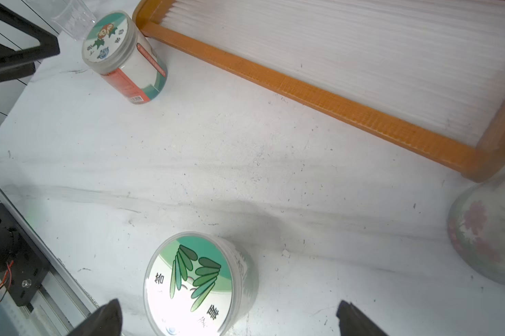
Q1. Any idea how wide the jar located at (119, 54) is? Tell me briefly.
A1. Maybe 78 millimeters.

